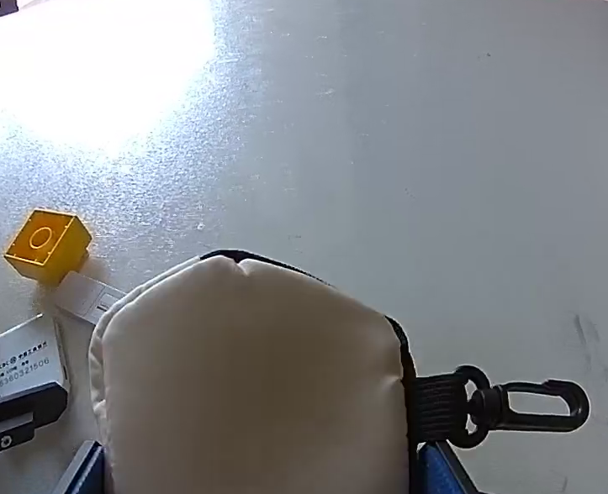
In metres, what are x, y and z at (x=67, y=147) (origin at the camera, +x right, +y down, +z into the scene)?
(-0.152, -0.069, 0.310)

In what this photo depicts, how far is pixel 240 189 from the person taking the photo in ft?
0.855

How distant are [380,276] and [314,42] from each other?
0.197 metres

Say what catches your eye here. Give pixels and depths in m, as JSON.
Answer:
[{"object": "cream pouch", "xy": [253, 438], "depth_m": 0.105}]

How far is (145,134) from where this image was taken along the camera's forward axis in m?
0.303

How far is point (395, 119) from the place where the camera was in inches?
10.97

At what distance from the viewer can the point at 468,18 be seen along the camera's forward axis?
13.45 inches

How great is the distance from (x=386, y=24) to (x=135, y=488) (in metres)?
0.338

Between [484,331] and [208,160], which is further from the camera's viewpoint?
[208,160]

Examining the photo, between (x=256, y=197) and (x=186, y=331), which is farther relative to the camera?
(x=256, y=197)

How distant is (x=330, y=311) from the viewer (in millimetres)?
120

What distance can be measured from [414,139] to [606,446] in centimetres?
17.6

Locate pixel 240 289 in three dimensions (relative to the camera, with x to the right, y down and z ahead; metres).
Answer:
(-0.015, 0.010, 0.120)

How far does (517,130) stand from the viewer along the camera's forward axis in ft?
0.868

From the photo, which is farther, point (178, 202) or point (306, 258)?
point (178, 202)

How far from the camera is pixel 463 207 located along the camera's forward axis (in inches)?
9.31

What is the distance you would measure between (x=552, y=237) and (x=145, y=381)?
190mm

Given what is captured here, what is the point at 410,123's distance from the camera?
0.906ft
